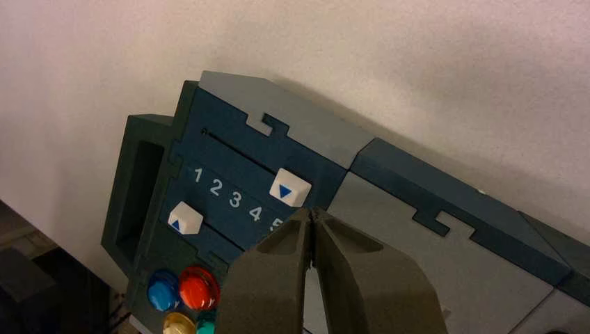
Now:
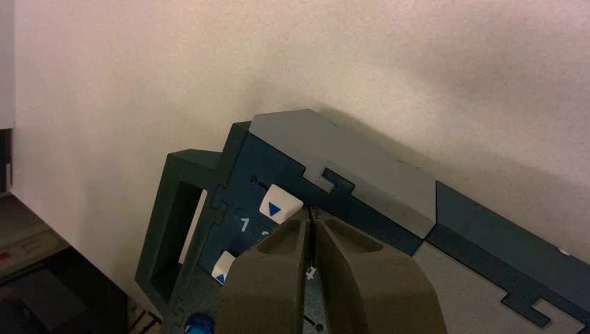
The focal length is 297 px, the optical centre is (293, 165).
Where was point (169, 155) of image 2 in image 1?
[130, 116]
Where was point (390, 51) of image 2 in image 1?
[334, 23]
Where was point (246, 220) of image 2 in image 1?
[199, 171]
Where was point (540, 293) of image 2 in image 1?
[441, 206]
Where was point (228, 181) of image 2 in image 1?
[182, 135]
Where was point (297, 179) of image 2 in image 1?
[240, 126]
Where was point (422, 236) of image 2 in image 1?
[347, 167]
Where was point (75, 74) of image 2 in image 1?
[45, 59]
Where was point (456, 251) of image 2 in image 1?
[375, 178]
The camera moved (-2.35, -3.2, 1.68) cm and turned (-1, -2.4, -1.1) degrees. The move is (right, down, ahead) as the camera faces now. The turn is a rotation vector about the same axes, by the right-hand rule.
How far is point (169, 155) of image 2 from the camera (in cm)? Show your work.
Same point in image 1: (130, 116)
Lens distortion: small
Without the rotation = (130, 116) rotated by (1, 2.4, 1.1) degrees = (146, 109)
Disparity in y = 109 − 155 = -46 px
Pixels from centre = 109 − 165 = -56 px
Depth = (focal length × move down − pixels from centre × move ahead) ÷ disparity = (297 × (-3.2) − (-56) × 1.68) ÷ (-46) = (-950.4 − (-94.08)) ÷ (-46) = -856.32 ÷ (-46) = 18.6 cm
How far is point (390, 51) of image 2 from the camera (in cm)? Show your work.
Same point in image 1: (334, 23)
Lens distortion: small
Without the rotation = (334, 23) rotated by (1, 2.4, 1.1) degrees = (350, 17)
Disparity in x = 350 − 390 = -40 px
Pixels from centre = 350 − 293 = 57 px
Depth = (focal length × move right − pixels from centre × move ahead) ÷ disparity = (297 × (-2.35) − 57 × 1.68) ÷ (-40) = (-697.95 − 95.76) ÷ (-40) = -793.71 ÷ (-40) = 19.8 cm
